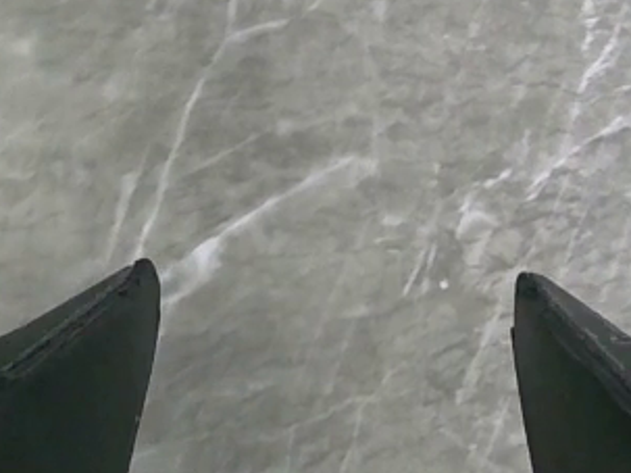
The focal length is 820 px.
Question: Which has more distance from the camera: the surface at (163, 434) or the surface at (538, 253)? Answer in a sentence.
Answer: The surface at (538, 253) sits farther back.

Question: Tell me the distance from the camera to the surface at (421, 155). Measure in mm. Answer in a sentence.
Answer: The depth is 392 millimeters.

Question: From where this photo was taken, how far away is the surface at (377, 369) (mm)? Tell me briefly.
Answer: 387 millimeters from the camera.

Question: Say the depth of the surface at (240, 176). Measure in mm. Answer in a sentence.
Answer: Its depth is about 354 millimeters.

Question: Quick one: depth of the surface at (282, 67) (mm)? Tell me briefly.
Answer: Estimated at 360 millimeters.

Question: Calculate the distance from the surface at (377, 369) to the surface at (282, 67). Measure in mm. Answer in a sentence.
Answer: That's roughly 147 millimeters.

Question: camera to the surface at (315, 434) distance pls
Measure in mm. Answer in a sentence.
Answer: The camera is 375 millimeters from the surface at (315, 434).

